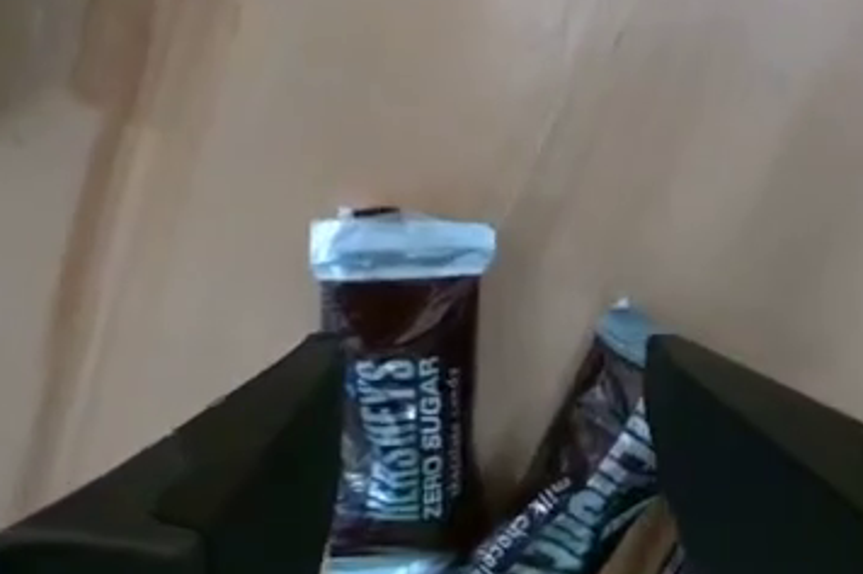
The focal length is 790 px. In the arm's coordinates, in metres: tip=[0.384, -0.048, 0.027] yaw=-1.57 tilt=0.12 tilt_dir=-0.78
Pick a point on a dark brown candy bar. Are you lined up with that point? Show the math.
Dark brown candy bar: at (401, 262)
Going straight down, the gripper lands at: (475, 310)
Gap right in the picture ~ -0.012 m
Gap up in the picture ~ 0.008 m
Picture right, in the arm's axes = (cos(yaw), sin(yaw)) = (cos(-1.57), sin(-1.57)) = (0.001, -1.000)
Picture up, in the arm's axes = (-sin(yaw), cos(yaw)) = (1.000, 0.001)
Move = gap right * picture right + gap up * picture up = -0.012 * (0.001, -1.000) + 0.008 * (1.000, 0.001) = (0.008, 0.012) m
New position = tip + move = (0.384, -0.048) + (0.008, 0.012) = (0.392, -0.036) m
Length of the move = sqrt(0.008**2 + 0.012**2) = 0.014 m
Lined up (within 0.02 m)? 0.014 < 0.02, so yes
